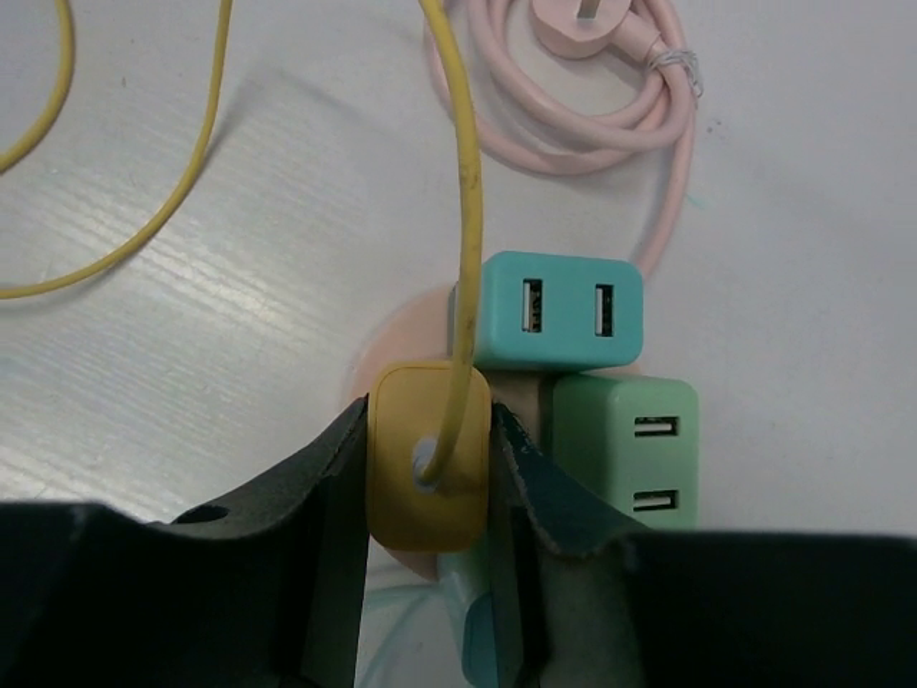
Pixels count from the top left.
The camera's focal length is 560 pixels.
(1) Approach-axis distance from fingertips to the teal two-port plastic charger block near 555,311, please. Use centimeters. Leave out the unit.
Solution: 1.6
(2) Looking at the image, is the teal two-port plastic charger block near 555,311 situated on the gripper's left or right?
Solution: right
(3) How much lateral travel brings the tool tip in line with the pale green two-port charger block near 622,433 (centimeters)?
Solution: right 4.8
